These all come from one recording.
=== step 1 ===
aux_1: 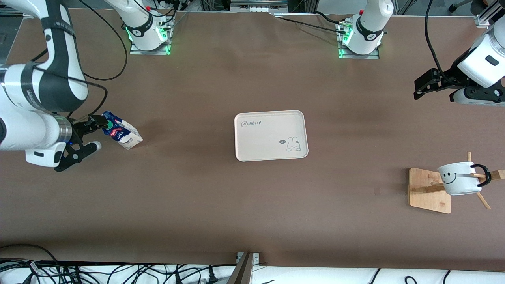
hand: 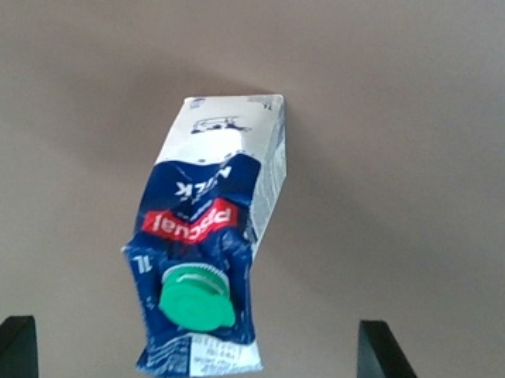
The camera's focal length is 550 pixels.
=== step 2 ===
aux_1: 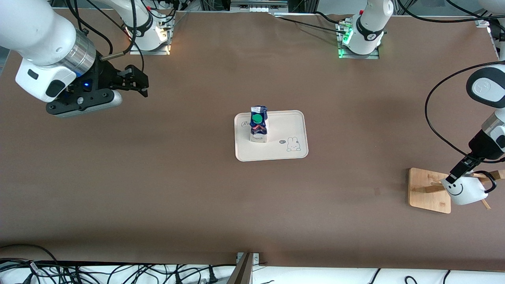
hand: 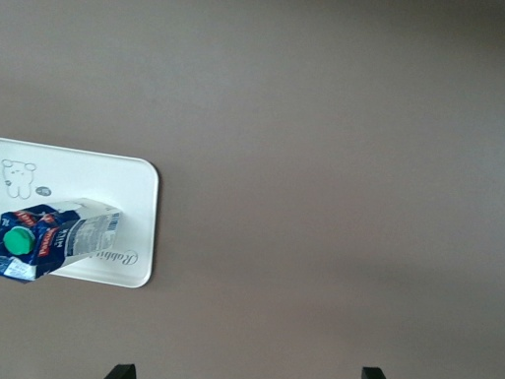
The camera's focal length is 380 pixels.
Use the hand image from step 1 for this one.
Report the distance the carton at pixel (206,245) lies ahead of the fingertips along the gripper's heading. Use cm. about 8.8 centimetres
